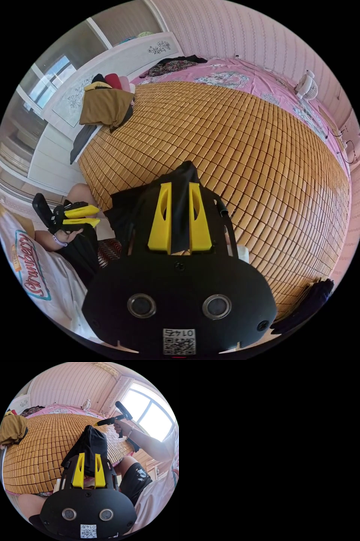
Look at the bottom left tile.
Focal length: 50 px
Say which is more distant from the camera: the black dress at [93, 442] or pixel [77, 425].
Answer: pixel [77, 425]
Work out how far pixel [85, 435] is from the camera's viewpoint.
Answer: 265 millimetres
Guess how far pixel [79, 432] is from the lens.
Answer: 351 millimetres
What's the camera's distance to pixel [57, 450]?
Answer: 211 millimetres
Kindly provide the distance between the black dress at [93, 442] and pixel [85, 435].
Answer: 56 millimetres
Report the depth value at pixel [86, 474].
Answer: 199 millimetres
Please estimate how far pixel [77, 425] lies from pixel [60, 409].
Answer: 620 millimetres
